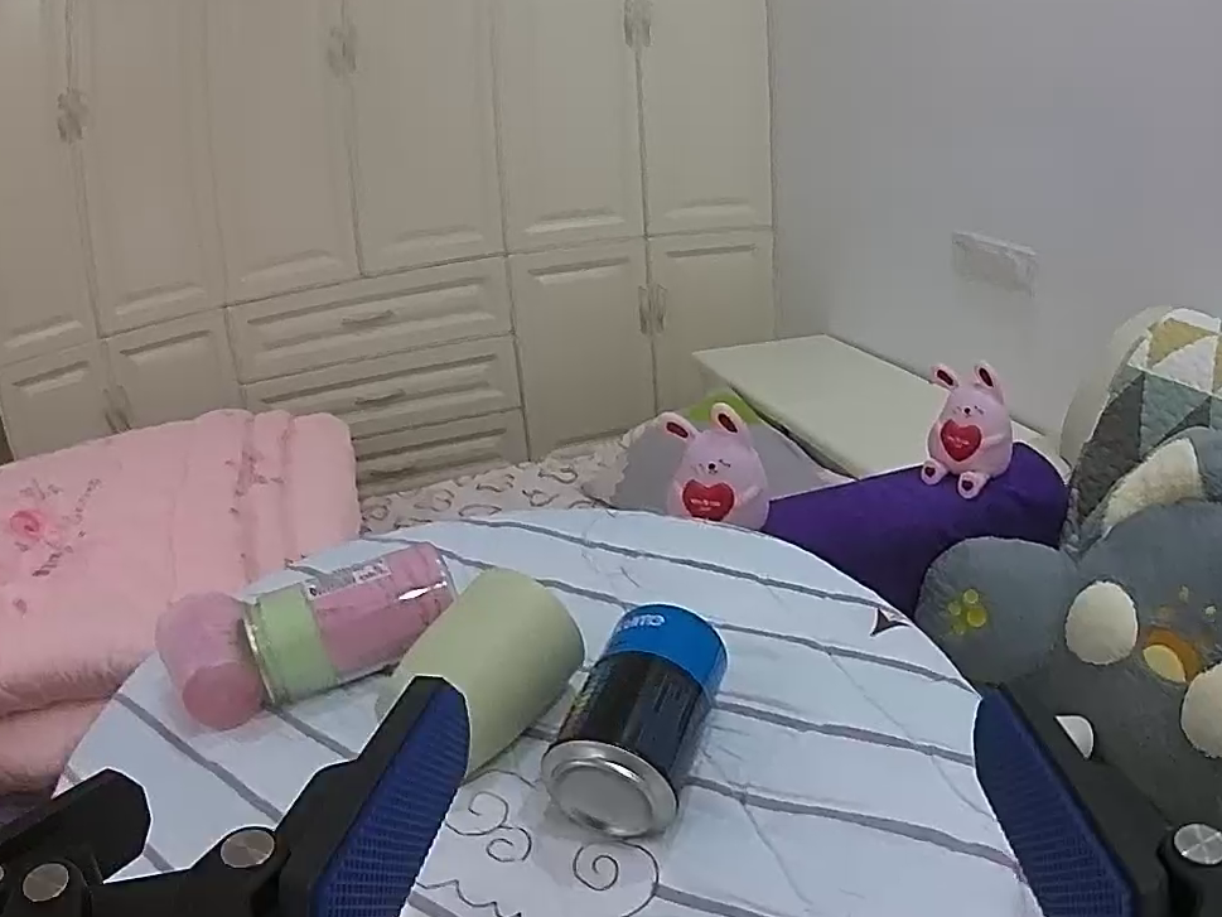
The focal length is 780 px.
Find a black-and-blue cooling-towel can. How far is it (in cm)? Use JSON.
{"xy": [614, 770], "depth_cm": 31.2}
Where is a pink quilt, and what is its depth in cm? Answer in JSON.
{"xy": [145, 519], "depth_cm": 99.4}
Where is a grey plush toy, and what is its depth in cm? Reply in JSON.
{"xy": [1196, 633], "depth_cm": 66.1}
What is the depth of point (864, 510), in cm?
91.7
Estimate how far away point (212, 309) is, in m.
1.686
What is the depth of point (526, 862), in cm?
31.9
